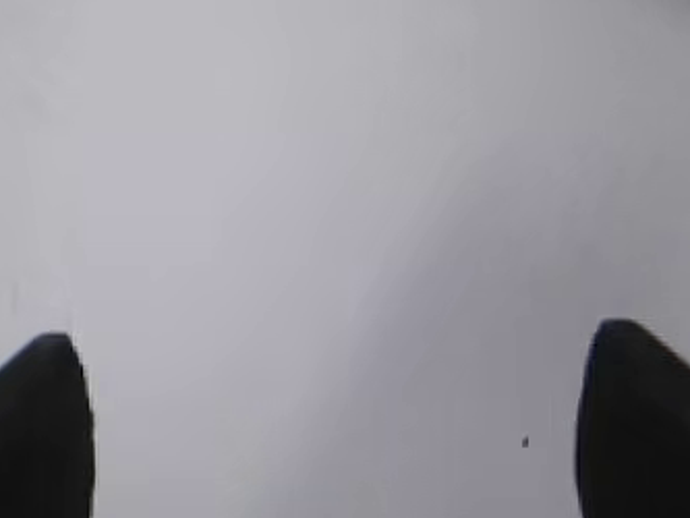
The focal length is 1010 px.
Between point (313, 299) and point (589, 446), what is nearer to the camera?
point (589, 446)

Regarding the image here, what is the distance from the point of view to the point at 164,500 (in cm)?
37.9

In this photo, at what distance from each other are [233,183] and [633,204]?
0.150 meters

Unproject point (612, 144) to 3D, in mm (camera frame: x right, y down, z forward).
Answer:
(100, -43, 380)

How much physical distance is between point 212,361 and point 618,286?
15.4 cm

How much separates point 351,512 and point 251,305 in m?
0.085

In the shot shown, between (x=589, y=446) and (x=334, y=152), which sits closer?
(x=589, y=446)

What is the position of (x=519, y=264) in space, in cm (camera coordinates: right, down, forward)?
(6.5, 0.2, 38.0)

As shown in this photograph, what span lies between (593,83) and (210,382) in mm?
180

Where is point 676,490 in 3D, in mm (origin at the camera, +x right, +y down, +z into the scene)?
(31, 21, 96)

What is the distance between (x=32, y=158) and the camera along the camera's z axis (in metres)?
0.366

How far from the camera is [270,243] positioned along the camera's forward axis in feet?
1.226

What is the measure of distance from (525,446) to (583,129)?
12.1 cm

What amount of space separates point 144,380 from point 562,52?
196mm

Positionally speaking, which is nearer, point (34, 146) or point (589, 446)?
point (589, 446)

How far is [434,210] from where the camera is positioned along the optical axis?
0.377 meters

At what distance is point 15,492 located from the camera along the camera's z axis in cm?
9.5

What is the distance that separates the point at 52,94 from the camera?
1.196 ft

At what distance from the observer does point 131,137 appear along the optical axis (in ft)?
1.206

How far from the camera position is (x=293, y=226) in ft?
1.227

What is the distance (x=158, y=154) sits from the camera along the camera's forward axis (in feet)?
1.210
